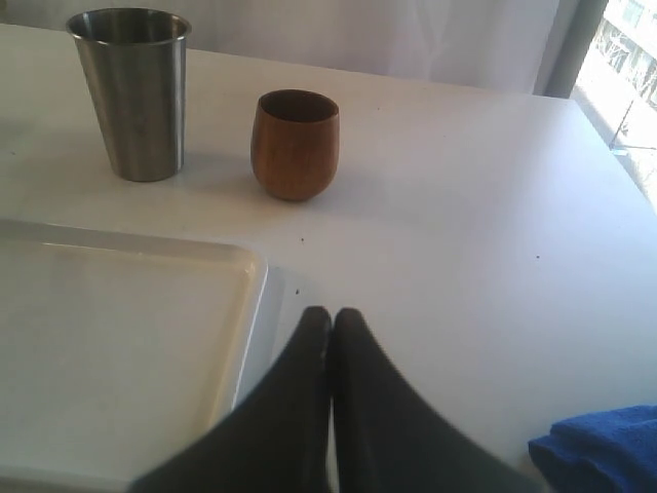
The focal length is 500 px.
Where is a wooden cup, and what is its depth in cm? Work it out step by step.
Position in the image: (295, 141)
Opposite edges: (294, 89), (294, 200)
Apparent span = 200 - 89 = 111 px
Physical span: about 9.5 cm
Depth = focal length * physical span / apparent span = 500 * 9.5 / 111 = 42.8 cm
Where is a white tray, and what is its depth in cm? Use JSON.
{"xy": [126, 329], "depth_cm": 31.2}
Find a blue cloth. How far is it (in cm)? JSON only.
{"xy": [601, 452], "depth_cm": 24.0}
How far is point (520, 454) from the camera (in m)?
0.27
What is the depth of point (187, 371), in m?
0.29
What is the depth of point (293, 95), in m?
0.43
